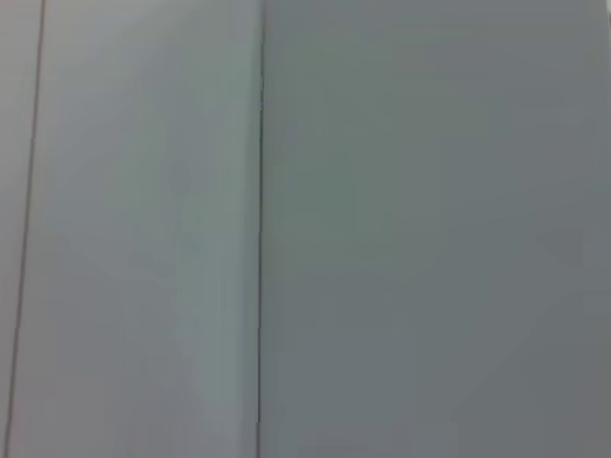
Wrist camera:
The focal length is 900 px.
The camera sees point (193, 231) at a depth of 0.905 m.
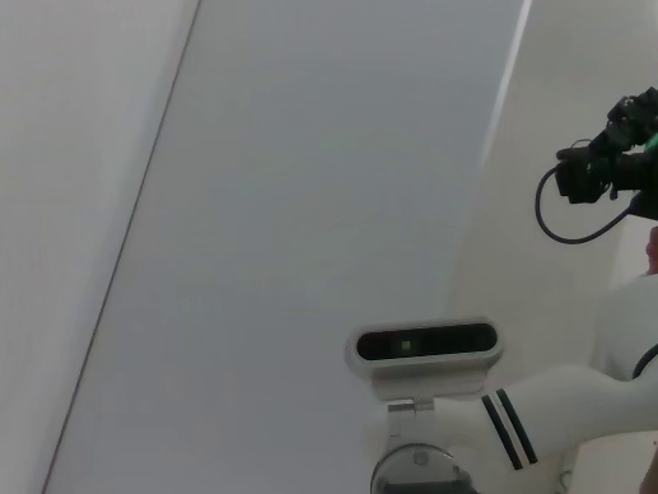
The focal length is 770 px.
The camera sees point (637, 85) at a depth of 2.110 m.
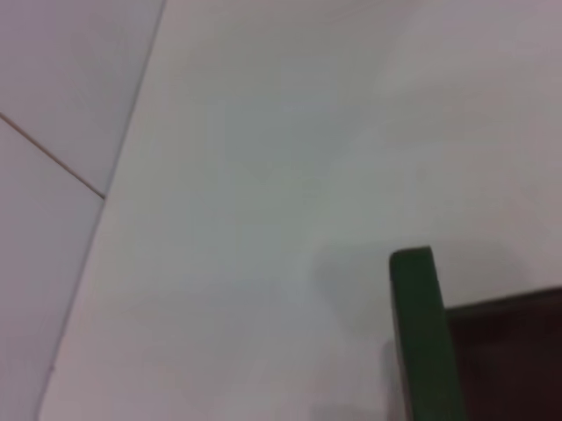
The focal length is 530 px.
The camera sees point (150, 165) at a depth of 0.426 m.
